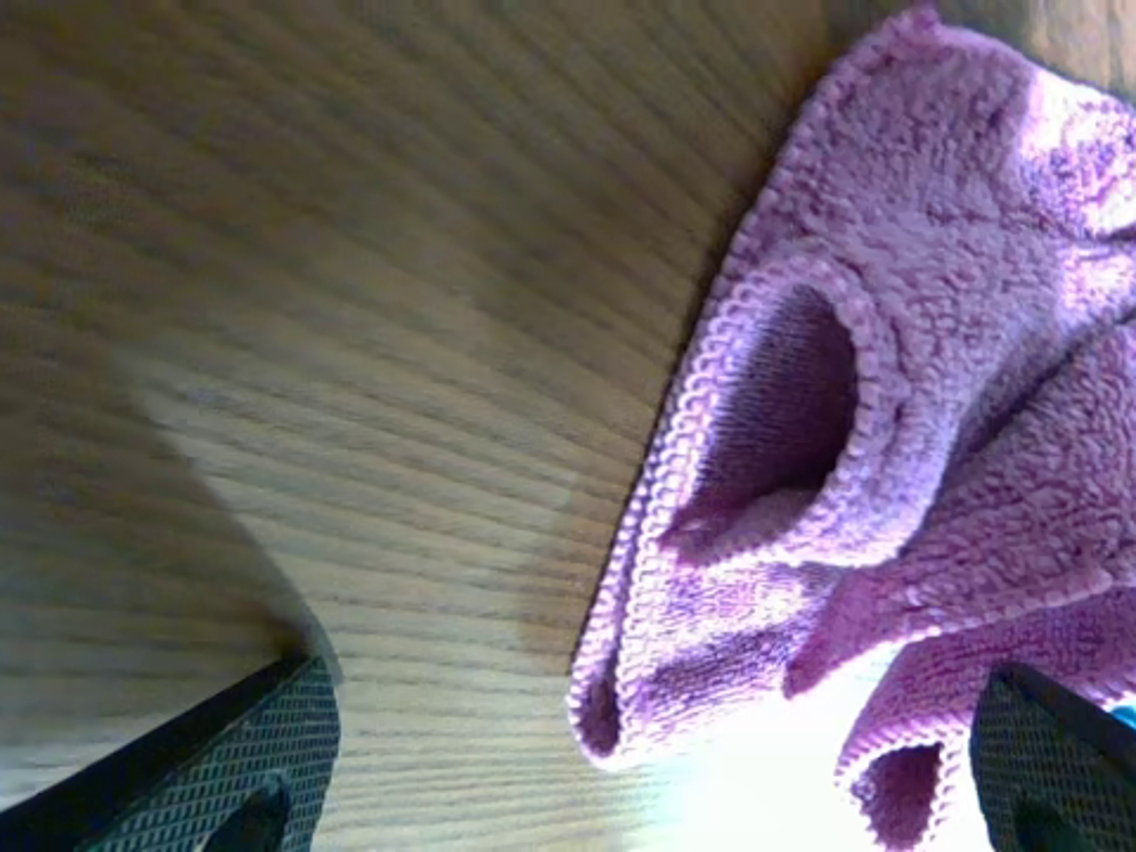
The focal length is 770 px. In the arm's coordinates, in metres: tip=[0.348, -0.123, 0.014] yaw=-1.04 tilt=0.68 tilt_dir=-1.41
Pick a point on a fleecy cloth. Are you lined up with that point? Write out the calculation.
Fleecy cloth: pixel (954, 268)
Spot straight below the gripper: (534, 569)
Gap right in the picture ≈ 0.056 m
Gap up in the picture ≈ 0.039 m
Picture right, in the arm's axes = (cos(yaw), sin(yaw)) = (cos(-1.04), sin(-1.04)) = (0.506, -0.862)
Picture up, in the arm's axes = (-sin(yaw), cos(yaw)) = (0.862, 0.506)
Move = gap right * picture right + gap up * picture up = 0.056 * (0.506, -0.862) + 0.039 * (0.862, 0.506) = (0.062, -0.029) m
Goal = tip + move = (0.348, -0.123) + (0.062, -0.029) = (0.410, -0.152) m
Distance to move = sqrt(0.062^2 + (-0.029)^2) = 0.068 m
Lined up (within 0.02 m)? 0.068 >= 0.02, so no
